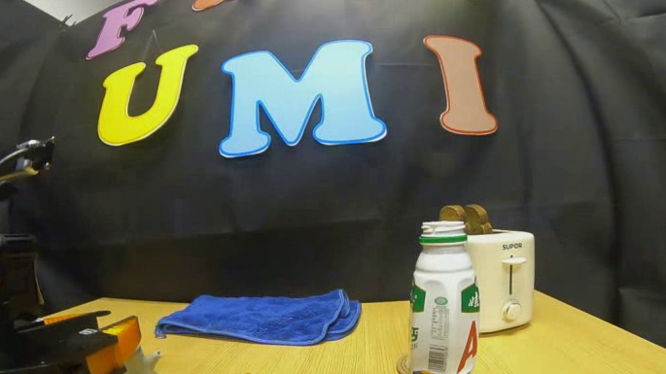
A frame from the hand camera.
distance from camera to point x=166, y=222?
62.7 centimetres

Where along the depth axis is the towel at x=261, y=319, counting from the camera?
43.9 centimetres

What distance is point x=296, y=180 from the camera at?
62.1 centimetres

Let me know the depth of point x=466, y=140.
64.3 centimetres

